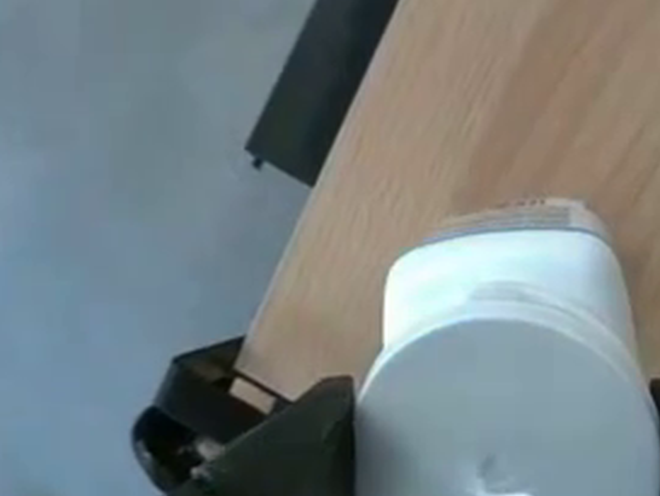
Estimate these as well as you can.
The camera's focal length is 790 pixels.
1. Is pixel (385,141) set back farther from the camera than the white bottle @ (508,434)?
yep
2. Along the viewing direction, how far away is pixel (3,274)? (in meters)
About 1.036 meters from the camera.
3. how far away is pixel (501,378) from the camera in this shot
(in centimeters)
Roughly 8.8 centimeters.
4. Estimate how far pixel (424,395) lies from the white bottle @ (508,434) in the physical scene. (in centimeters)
I'd say 1.1 centimeters.
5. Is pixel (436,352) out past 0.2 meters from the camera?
nope
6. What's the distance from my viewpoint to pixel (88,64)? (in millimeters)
981 millimeters, roughly.
